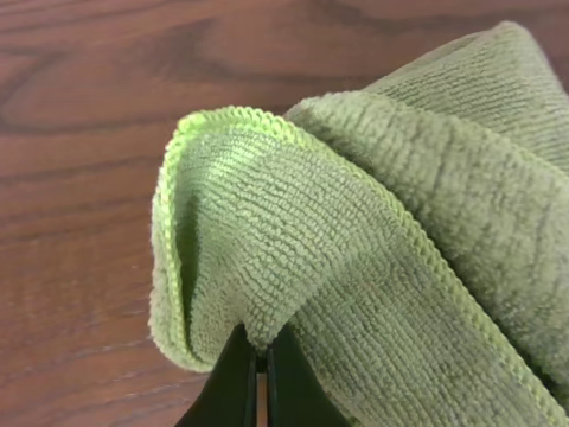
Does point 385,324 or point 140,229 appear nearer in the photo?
point 385,324

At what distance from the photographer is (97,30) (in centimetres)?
18.0

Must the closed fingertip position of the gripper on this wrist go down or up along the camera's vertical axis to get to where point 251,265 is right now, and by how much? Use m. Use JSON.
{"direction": "up", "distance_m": 0.022}

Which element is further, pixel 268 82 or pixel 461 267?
pixel 268 82

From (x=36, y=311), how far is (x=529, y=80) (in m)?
0.197

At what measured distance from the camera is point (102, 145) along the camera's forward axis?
159mm

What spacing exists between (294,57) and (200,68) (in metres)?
0.042

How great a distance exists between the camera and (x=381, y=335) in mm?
102

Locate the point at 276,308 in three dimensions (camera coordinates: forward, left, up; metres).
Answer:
(0.091, 0.002, -0.023)

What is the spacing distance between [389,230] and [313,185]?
24 millimetres

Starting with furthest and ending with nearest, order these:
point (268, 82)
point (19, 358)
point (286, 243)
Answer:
point (268, 82)
point (19, 358)
point (286, 243)

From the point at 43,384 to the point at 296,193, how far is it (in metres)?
0.114

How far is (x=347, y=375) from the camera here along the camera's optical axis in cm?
9.9

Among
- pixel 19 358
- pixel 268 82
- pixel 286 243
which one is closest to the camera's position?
pixel 286 243

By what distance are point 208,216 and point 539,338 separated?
0.097 m

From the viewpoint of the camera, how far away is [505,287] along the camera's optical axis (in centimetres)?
11.0

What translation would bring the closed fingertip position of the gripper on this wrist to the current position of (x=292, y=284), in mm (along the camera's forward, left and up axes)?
(0, -9, 17)

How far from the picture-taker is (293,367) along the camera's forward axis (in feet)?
0.231

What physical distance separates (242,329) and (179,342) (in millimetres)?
32

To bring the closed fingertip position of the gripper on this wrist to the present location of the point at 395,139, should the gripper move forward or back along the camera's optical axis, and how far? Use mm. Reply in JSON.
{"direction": "forward", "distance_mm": 24}

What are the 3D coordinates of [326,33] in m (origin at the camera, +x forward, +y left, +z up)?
(0.173, -0.019, 0.081)

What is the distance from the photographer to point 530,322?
0.109 meters

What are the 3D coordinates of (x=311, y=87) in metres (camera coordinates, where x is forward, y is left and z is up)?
(0.164, -0.011, 0.054)

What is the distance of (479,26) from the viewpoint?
0.563 feet

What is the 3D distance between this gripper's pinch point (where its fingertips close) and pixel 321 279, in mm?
25

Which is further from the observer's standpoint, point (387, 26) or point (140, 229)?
point (387, 26)

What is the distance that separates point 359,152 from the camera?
119mm
